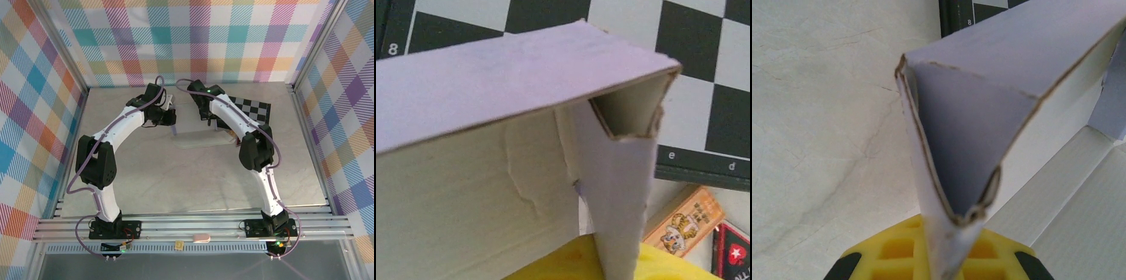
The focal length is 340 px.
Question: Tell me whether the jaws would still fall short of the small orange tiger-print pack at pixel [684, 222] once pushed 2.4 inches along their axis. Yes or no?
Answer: yes

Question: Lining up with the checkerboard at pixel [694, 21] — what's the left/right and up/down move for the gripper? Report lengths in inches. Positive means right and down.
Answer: 1.9, -1.8

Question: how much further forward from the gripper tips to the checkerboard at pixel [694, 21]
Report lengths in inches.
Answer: 5.2

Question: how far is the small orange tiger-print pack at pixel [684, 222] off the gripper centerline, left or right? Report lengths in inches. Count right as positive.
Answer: 1.9

